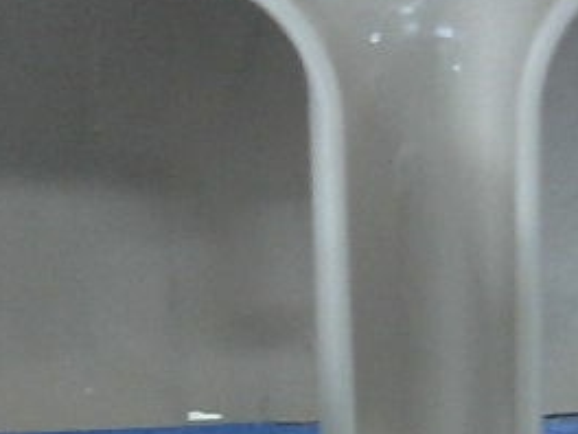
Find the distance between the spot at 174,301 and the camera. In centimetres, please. roughly 23.5 centimetres
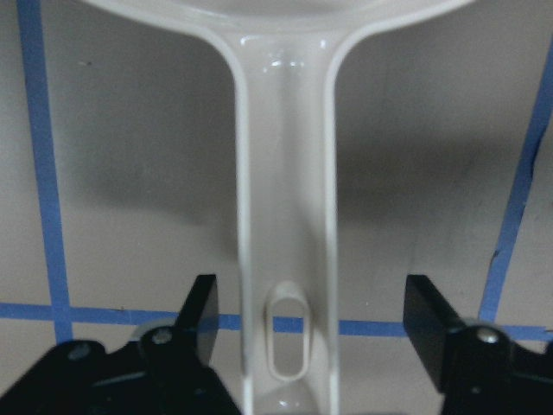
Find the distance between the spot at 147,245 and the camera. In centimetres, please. roughly 20.5 centimetres
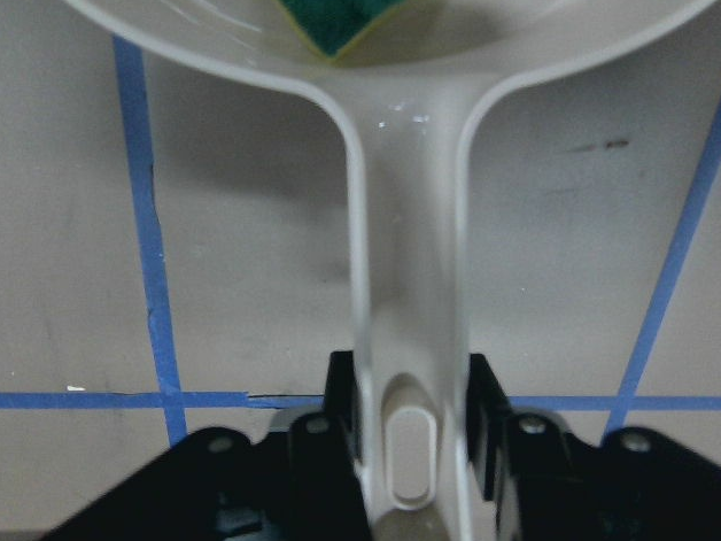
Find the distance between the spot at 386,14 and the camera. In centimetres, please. roughly 16.7 centimetres
